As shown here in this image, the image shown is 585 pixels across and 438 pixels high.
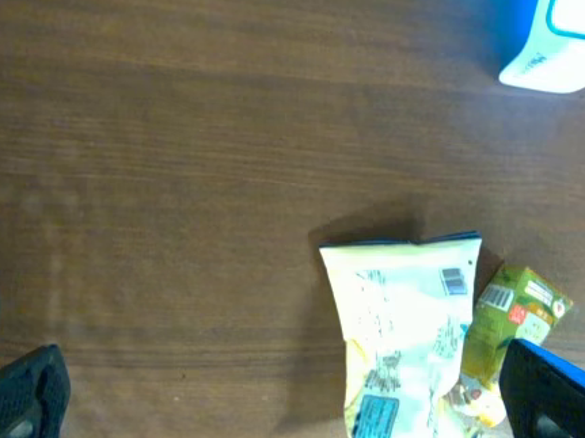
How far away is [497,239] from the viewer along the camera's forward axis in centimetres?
42.9

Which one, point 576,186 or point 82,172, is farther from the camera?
point 576,186

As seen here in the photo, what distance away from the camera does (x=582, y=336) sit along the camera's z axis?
43.3 centimetres

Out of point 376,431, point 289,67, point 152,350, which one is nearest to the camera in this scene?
point 376,431

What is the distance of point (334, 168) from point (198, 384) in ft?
0.749

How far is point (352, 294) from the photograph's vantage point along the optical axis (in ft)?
1.225

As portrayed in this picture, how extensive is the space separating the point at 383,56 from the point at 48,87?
0.312 m

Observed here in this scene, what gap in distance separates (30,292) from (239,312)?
179mm

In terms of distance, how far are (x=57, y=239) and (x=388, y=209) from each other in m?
0.298

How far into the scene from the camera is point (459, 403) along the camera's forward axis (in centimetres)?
37.3

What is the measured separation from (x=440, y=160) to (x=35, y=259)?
379 millimetres

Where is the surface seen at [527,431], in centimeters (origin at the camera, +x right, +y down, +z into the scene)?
(4.6, 4.2, 8.7)

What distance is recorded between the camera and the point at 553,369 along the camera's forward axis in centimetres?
7.9

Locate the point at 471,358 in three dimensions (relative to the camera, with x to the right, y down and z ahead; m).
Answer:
(0.153, 0.120, 0.380)

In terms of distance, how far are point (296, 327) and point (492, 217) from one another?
21.7cm

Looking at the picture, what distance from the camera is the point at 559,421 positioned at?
0.077 metres

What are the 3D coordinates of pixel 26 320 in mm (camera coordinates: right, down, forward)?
(-226, 86, 371)

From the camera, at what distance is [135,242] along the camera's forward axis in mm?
387

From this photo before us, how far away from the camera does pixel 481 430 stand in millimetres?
401

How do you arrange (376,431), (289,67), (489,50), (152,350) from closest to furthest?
1. (376,431)
2. (152,350)
3. (289,67)
4. (489,50)

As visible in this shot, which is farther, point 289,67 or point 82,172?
point 289,67

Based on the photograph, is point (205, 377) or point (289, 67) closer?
point (205, 377)

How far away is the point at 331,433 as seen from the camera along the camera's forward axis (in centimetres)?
39.6
